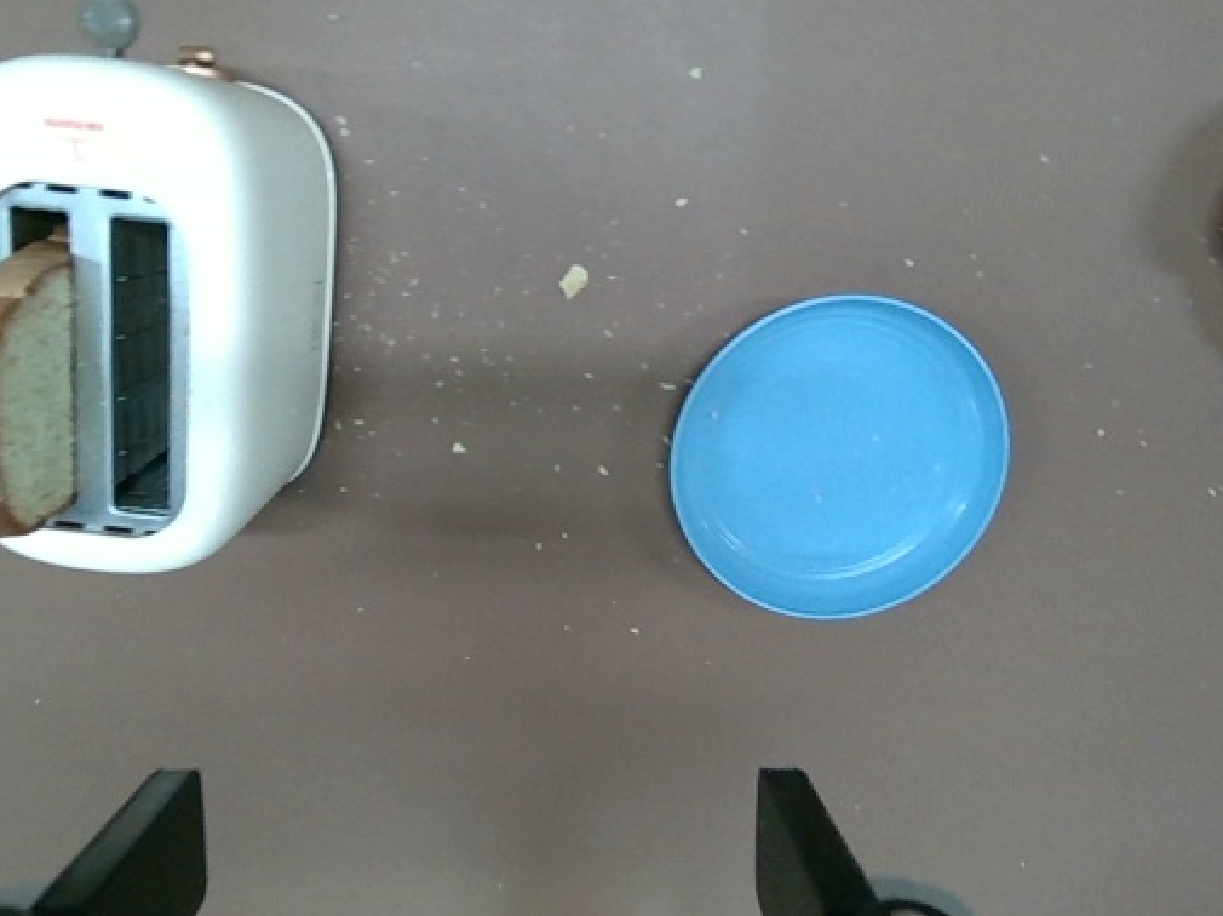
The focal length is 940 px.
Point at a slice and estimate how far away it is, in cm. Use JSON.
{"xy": [6, 418], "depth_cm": 34.5}
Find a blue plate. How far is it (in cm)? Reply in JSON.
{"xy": [839, 454], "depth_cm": 56.7}
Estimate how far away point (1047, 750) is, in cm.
62.2
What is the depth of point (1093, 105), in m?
0.517
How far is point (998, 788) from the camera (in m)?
0.630
